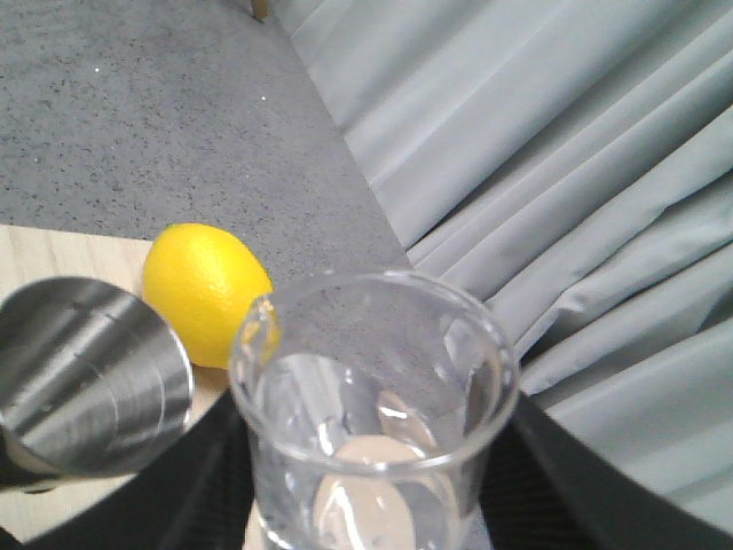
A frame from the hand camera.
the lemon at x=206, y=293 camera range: 287mm
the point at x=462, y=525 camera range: 113mm
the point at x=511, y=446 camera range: 90mm
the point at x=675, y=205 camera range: 509mm
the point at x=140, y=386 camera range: 132mm
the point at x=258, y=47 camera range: 720mm
